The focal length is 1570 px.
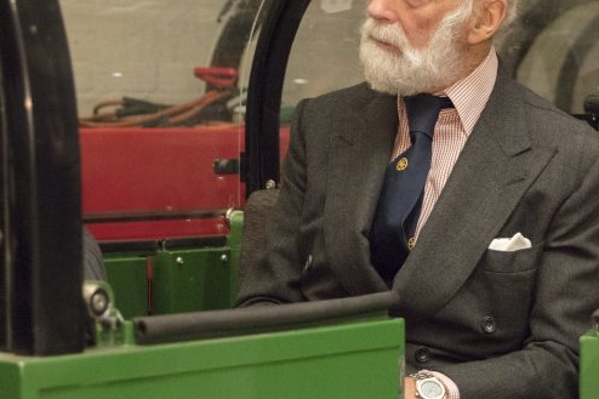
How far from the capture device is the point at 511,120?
117 inches

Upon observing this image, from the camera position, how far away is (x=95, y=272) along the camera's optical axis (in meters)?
2.14

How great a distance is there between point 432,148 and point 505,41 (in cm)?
128

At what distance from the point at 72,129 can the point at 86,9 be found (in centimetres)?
304

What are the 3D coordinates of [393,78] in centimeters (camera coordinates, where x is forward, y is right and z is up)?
(303, 18, 23)

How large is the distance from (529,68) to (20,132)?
8.78 ft

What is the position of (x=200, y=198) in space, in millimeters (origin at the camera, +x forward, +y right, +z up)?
(4330, -273, 3)

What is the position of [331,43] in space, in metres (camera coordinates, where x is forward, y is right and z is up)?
(4.02, 0.08, 0.40)

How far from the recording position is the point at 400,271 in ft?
9.42

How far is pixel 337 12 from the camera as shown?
4.00 meters

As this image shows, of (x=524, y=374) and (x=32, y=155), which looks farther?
(x=524, y=374)

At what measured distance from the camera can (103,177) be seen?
4162 mm

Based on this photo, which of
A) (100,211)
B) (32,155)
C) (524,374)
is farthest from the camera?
(100,211)

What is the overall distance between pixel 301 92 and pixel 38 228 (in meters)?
2.28

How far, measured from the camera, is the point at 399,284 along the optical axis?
2.85m

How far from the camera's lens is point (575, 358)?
9.34 feet

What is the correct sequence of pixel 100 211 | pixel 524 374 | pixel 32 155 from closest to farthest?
pixel 32 155, pixel 524 374, pixel 100 211

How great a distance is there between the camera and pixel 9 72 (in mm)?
1785

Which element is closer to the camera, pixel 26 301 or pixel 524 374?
pixel 26 301

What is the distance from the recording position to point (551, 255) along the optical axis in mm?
2889

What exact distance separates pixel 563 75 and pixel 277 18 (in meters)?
0.82

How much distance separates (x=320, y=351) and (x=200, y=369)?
0.22 meters

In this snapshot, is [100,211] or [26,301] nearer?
[26,301]
